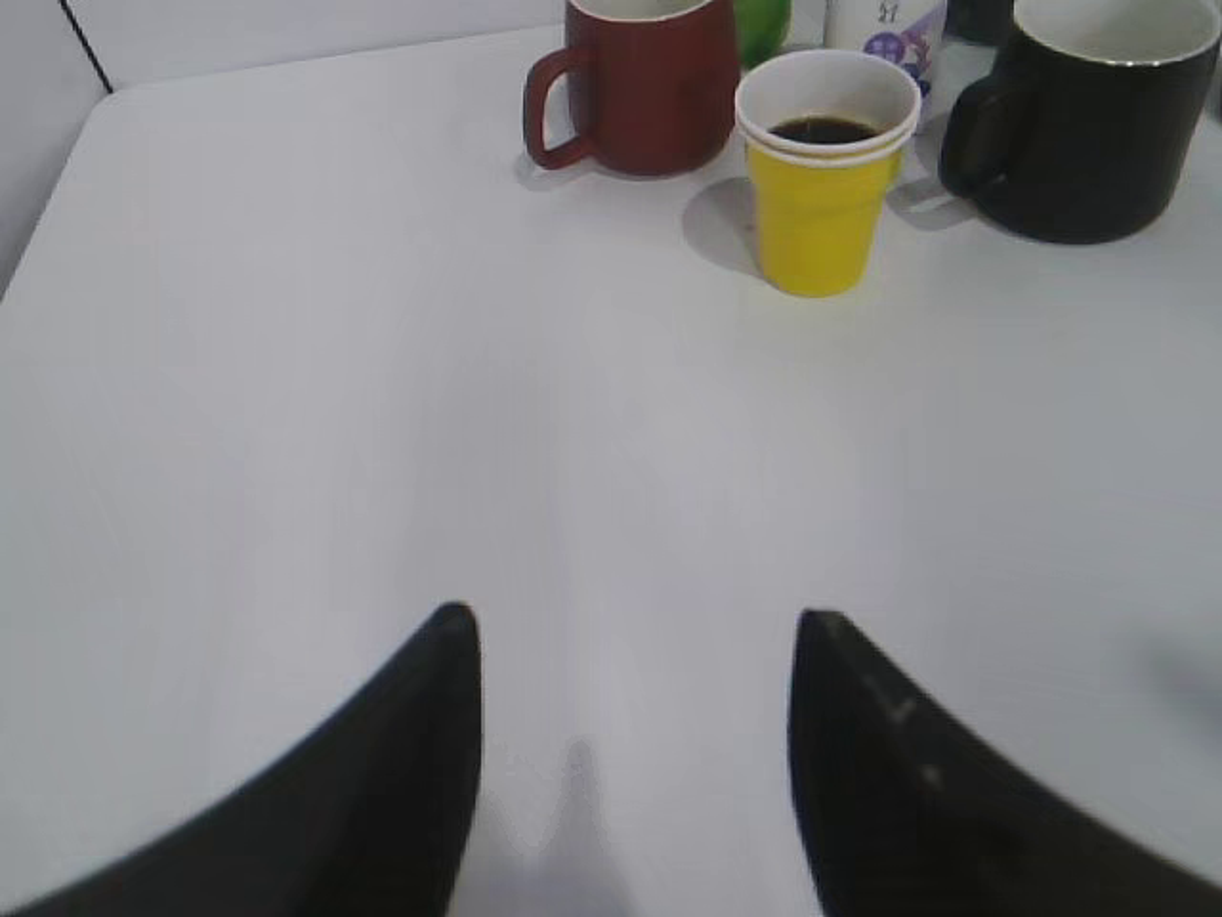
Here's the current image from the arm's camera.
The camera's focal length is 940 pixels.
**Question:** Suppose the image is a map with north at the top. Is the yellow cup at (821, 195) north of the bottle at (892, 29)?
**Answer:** No

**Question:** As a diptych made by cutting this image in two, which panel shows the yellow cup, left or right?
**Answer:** Right

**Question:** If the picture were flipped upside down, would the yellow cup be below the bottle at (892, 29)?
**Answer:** No

